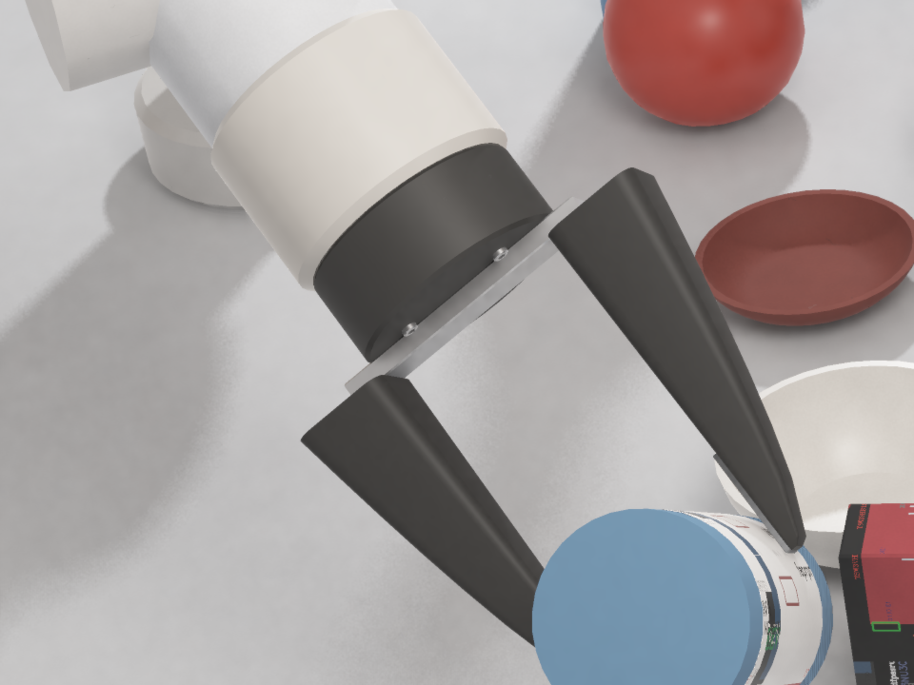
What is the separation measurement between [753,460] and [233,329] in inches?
15.68

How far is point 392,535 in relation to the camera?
122.7 centimetres

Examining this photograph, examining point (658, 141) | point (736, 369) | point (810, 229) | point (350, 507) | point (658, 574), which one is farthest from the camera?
point (658, 141)

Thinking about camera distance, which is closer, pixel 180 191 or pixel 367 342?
pixel 367 342

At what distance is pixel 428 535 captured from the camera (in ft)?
3.33

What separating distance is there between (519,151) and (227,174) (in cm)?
40.2

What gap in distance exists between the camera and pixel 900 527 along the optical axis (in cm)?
106.9

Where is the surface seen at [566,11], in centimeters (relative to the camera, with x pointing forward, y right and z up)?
(151.4, 4.6, 13.9)

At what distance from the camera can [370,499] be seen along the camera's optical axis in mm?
1021

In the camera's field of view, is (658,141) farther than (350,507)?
Yes

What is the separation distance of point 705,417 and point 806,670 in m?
0.08

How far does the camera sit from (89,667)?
47.05 inches

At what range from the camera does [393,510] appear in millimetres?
1019

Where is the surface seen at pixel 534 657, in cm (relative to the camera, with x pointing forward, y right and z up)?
(115.8, 2.5, -10.2)

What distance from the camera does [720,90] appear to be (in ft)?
4.52

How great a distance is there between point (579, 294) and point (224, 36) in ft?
1.10

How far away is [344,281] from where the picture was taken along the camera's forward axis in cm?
101.3
